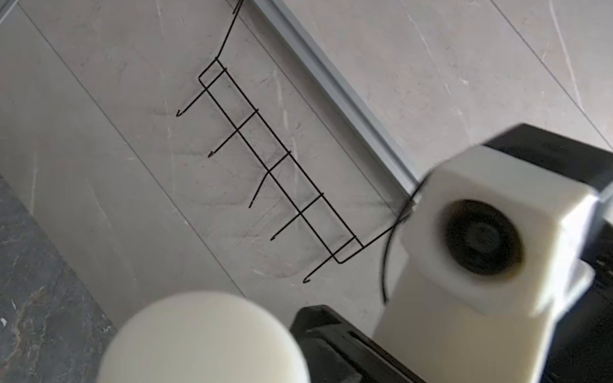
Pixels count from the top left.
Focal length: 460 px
<question>Between the surface at [368, 60] and the surface at [563, 203], which is at greater depth?</question>
<answer>The surface at [368, 60].</answer>
<question>How far is the surface at [563, 203] away from the surface at [285, 173]? A rough figure will do. Say it as you would aloud.</question>
<answer>Fifty-nine centimetres.</answer>
<question>The surface at [123, 245] — depth? A rough figure will do. Say it as you would aloud.</question>
<answer>Seventy-two centimetres.</answer>
